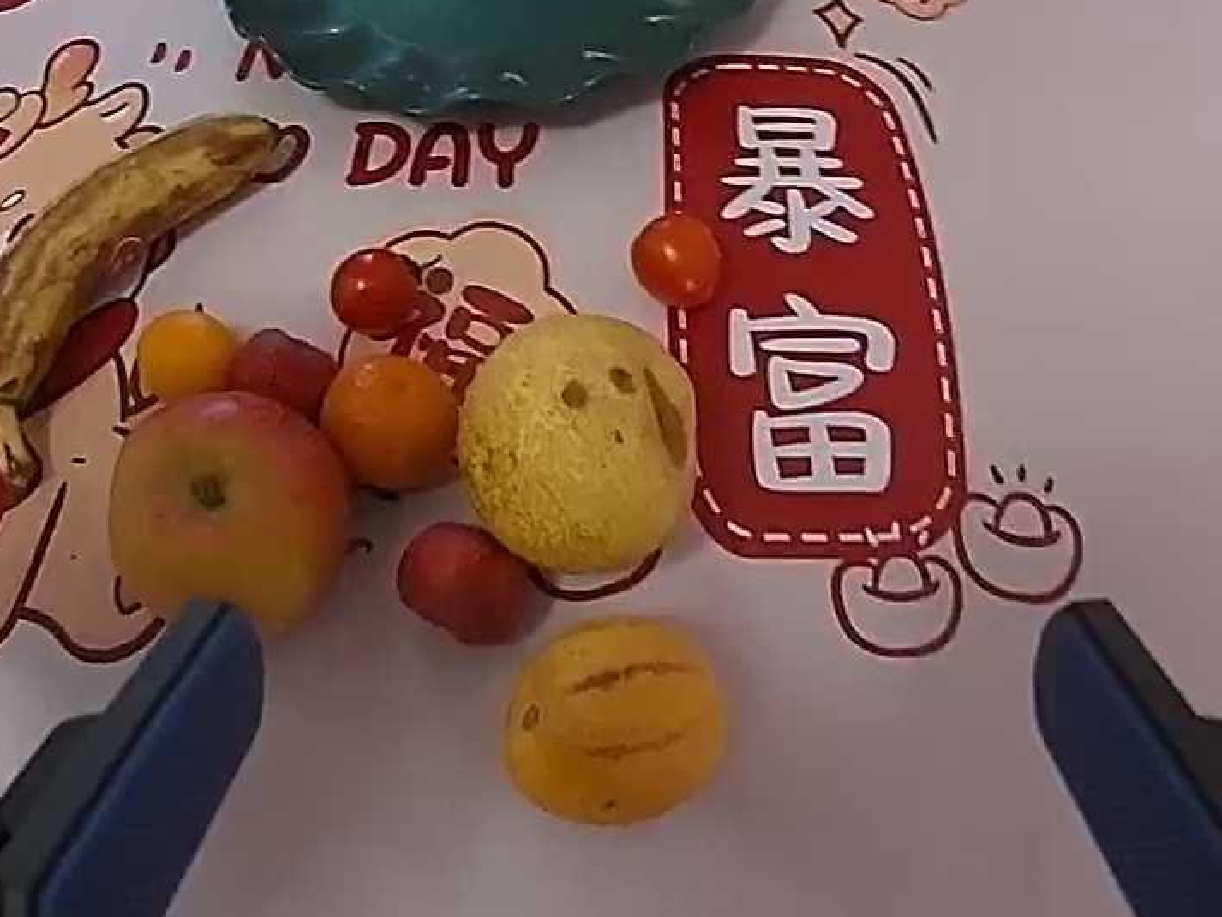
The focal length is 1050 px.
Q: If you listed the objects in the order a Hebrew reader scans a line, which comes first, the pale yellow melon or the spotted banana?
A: the pale yellow melon
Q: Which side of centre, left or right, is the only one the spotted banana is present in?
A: left
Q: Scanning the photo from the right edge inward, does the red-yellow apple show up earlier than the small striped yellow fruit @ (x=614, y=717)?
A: no
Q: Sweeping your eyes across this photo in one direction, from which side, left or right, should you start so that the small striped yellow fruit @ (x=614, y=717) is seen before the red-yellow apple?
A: right
